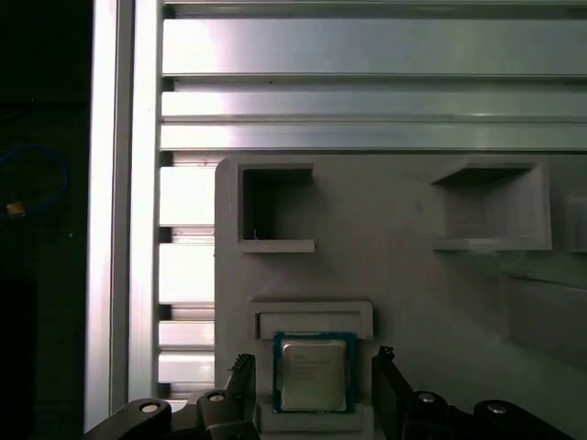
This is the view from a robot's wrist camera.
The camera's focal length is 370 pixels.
Estimate how far from the lens pixel 38,392 is. In mm, please. Return JSON.
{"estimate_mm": 1026}
How far are pixel 430,379 and pixel 91,287 from each other, in mm? Return JSON.
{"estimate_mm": 178}
Let me know the depth of pixel 257,297. In mm, please. Return JSON.
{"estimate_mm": 180}
